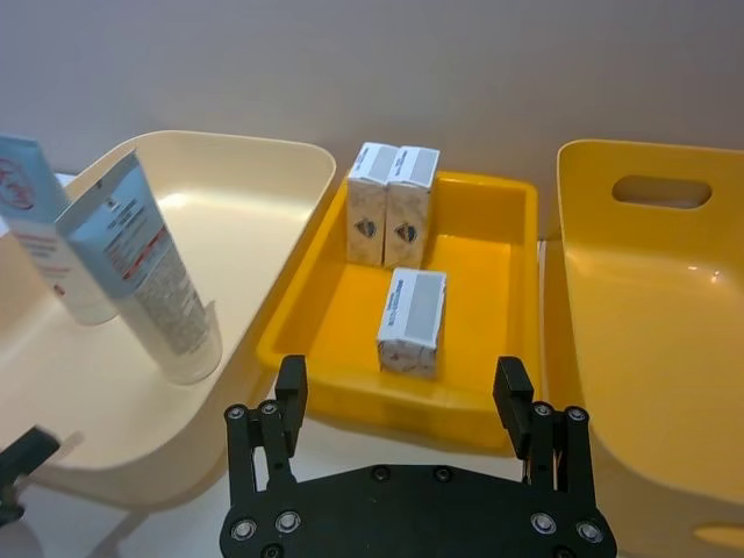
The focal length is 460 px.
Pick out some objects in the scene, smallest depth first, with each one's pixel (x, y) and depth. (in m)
1. blue and white tube: [117, 229], 0.268 m
2. small white box: [413, 313], 0.275 m
3. blue and white tube: [31, 198], 0.325 m
4. small white box: [409, 181], 0.371 m
5. small white box: [367, 177], 0.380 m
6. yellow plastic bin: [644, 292], 0.422 m
7. yellow plastic bin: [483, 235], 0.468 m
8. cream plastic bin: [236, 209], 0.526 m

